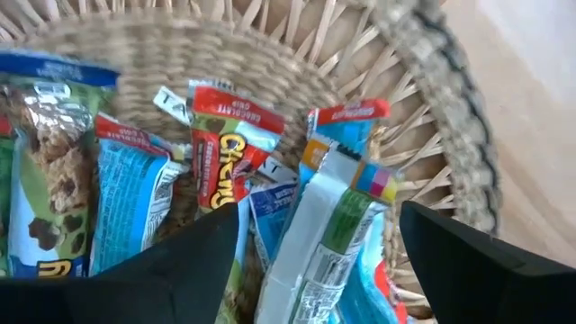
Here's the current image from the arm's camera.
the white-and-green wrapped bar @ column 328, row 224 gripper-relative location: right: 0.4 centimetres; down: 1.0 centimetres; forward: 0.8 centimetres
